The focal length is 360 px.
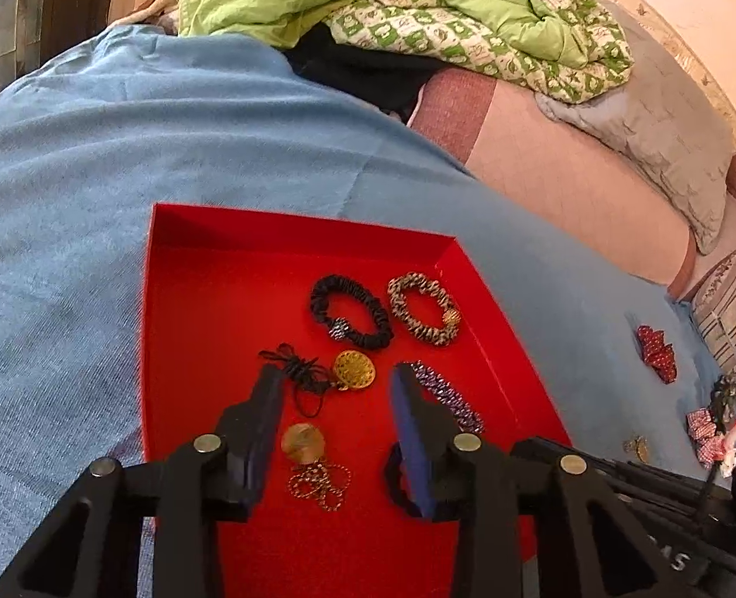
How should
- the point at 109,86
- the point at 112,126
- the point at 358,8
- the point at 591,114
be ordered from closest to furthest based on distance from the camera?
the point at 112,126
the point at 109,86
the point at 358,8
the point at 591,114

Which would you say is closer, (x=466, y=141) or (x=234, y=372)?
(x=234, y=372)

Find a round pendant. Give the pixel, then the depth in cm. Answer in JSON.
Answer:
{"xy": [303, 443], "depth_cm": 15.8}

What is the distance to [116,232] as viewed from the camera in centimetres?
19.0

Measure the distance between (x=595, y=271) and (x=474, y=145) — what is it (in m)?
0.296

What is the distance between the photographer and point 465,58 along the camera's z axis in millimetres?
471

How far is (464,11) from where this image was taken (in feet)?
1.482

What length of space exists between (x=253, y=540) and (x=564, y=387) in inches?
11.18

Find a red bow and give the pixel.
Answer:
(654, 352)

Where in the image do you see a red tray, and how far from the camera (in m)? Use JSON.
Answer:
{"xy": [177, 358], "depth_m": 0.162}

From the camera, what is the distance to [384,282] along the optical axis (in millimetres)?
271

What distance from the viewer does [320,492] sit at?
6.05 inches

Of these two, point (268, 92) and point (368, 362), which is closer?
point (368, 362)

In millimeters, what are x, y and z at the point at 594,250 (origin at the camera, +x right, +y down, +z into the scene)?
(464, -91, 623)

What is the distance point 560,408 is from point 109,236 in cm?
37.1

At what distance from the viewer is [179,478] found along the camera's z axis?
0.059 m

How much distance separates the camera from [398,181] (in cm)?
40.4

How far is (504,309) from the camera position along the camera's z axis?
1.072 ft

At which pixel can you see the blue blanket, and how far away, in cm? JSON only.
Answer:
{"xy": [49, 240], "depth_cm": 16.0}

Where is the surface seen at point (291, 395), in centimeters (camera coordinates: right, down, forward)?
(-3.9, 5.0, 18.0)

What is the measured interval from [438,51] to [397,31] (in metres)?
0.072
